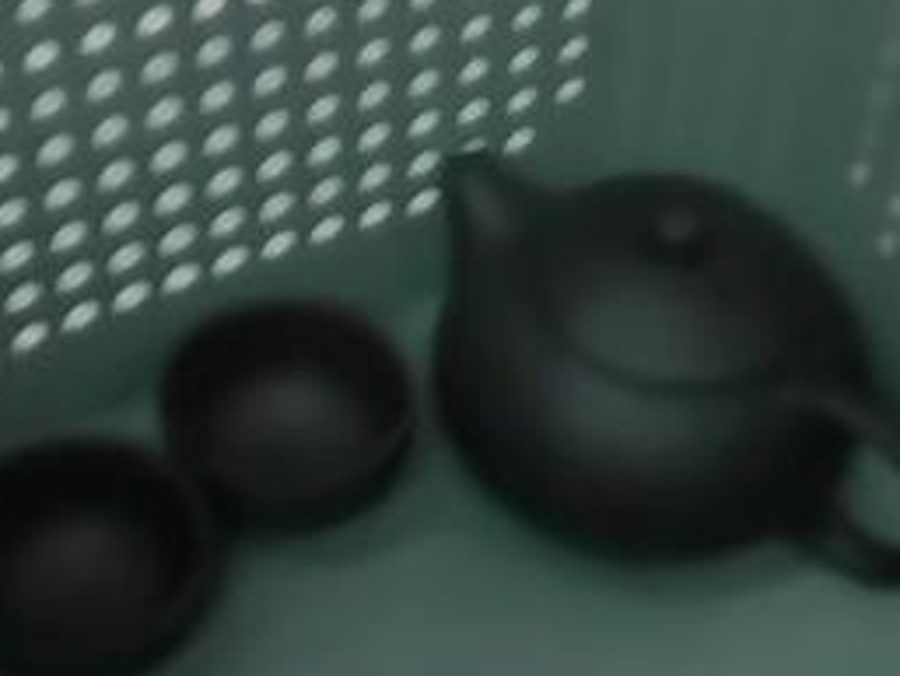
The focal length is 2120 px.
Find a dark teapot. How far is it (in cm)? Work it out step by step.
Location: (646, 359)
Endpoints: (684, 555), (723, 189)
Size in the image = sqrt((723 - 684)^2 + (555 - 189)^2) = 368 px
Actual size: about 7.2 cm
Depth = focal length * actual size / size in the image = 2120 * 7.2 / 368 = 41.5 cm
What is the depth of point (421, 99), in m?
0.402
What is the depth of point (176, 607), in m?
0.376
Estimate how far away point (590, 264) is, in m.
0.400
